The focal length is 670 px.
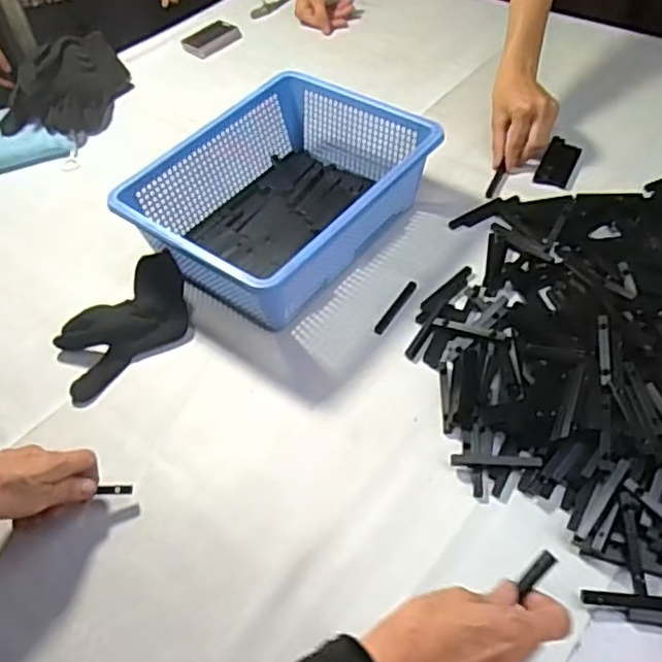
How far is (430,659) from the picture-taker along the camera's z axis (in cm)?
36.2

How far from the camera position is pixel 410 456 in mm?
607

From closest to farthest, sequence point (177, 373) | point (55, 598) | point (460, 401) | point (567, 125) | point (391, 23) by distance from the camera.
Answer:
point (55, 598), point (460, 401), point (177, 373), point (567, 125), point (391, 23)

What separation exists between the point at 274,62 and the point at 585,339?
763 millimetres

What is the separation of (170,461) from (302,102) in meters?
0.51

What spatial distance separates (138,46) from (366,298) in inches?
28.81

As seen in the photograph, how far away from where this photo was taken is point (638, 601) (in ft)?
1.67

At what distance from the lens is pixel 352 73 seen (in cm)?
108.9

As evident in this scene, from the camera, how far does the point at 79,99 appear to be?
3.314 ft

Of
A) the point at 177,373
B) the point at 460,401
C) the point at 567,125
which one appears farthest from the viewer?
the point at 567,125

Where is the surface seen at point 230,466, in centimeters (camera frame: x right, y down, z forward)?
(-9.2, 12.4, 61.8)

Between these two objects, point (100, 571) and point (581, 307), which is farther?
point (581, 307)

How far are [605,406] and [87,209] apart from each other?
705 mm

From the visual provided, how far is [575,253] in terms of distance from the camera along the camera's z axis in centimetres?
74.2

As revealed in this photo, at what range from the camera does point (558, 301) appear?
0.70 meters

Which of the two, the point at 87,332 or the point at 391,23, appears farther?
the point at 391,23

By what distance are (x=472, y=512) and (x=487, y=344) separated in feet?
0.58

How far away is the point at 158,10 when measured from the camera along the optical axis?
1.49 m

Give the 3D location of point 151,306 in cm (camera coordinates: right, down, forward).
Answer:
(-19.7, -2.7, 73.9)

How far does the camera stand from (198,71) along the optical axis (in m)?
1.15

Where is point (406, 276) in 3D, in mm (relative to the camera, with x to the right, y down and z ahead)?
(84, -60, 750)

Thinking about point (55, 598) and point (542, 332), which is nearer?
point (55, 598)

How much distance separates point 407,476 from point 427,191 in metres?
0.40
